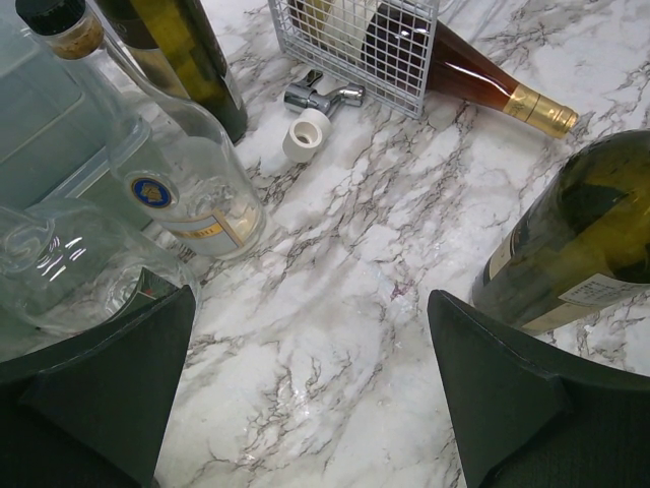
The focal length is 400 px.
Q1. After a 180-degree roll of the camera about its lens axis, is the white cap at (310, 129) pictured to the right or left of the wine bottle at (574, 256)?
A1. right

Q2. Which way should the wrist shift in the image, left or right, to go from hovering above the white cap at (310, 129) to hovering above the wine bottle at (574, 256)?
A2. right

